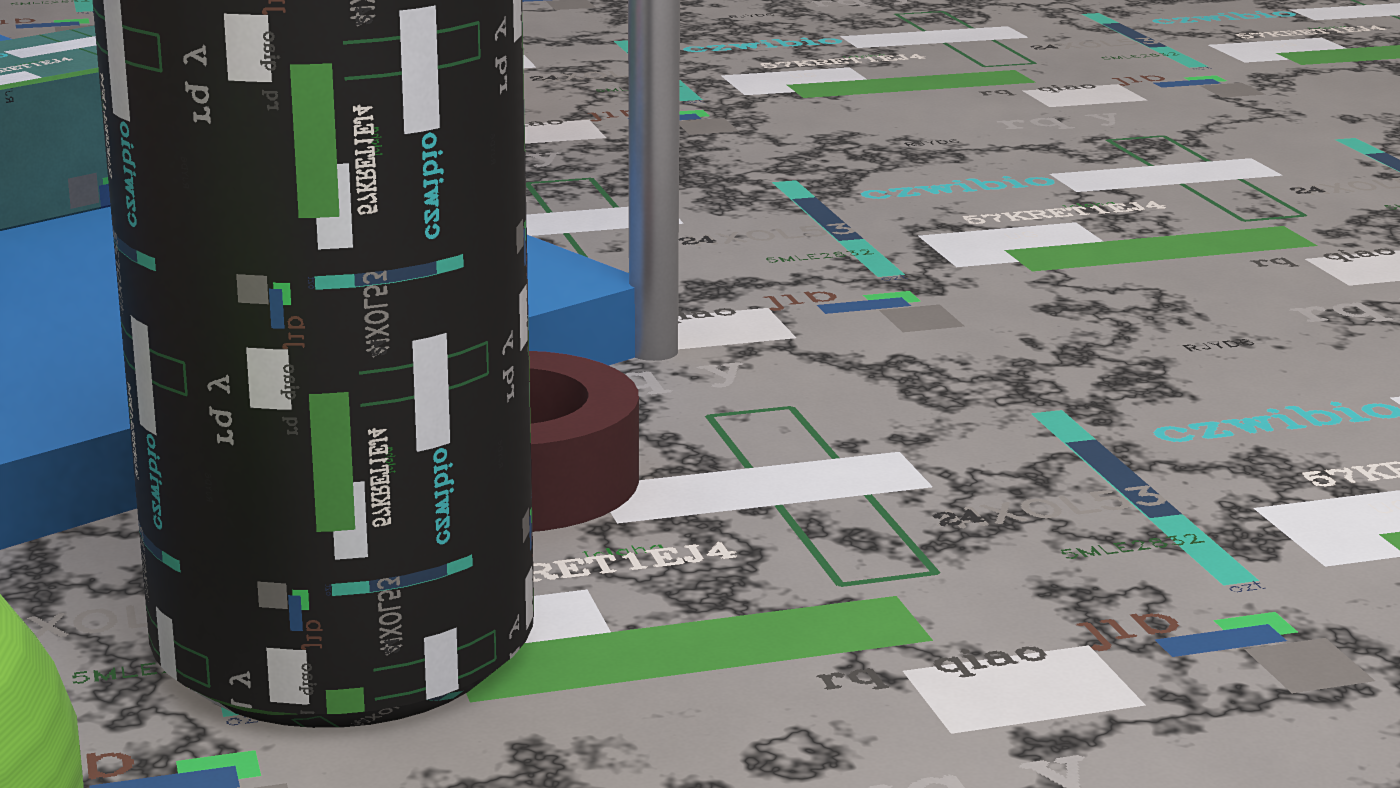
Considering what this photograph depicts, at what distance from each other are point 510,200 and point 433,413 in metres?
0.04

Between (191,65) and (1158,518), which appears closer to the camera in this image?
(191,65)

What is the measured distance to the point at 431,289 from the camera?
36.5 cm

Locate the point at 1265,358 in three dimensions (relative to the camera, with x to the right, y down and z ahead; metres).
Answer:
(0.136, -0.009, 0.561)

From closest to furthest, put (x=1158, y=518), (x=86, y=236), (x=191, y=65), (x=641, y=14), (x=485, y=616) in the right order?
(x=191, y=65) < (x=485, y=616) < (x=1158, y=518) < (x=641, y=14) < (x=86, y=236)

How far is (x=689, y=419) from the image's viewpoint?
0.52 m

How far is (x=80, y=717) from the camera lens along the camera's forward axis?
0.40m

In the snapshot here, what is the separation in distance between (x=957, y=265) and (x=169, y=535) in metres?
0.29

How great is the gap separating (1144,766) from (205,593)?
0.16m

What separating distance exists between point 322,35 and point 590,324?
206 millimetres

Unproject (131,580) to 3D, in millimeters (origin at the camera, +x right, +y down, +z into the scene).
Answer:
(-108, 36, 444)

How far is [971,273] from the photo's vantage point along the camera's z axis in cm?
61.8

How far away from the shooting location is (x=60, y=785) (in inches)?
11.85

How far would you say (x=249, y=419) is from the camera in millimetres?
367

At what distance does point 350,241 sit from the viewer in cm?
35.6

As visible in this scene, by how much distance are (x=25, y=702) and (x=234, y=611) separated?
8.4cm

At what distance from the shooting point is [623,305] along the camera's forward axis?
1.805ft

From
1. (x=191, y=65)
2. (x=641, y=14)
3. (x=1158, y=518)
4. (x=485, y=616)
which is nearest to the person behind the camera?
(x=191, y=65)

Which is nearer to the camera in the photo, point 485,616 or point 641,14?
point 485,616

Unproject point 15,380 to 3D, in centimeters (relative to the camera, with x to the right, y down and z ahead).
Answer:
(-14.4, -0.3, 49.2)

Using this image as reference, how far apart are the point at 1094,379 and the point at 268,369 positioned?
243 mm

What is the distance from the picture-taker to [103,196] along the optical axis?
60.4cm
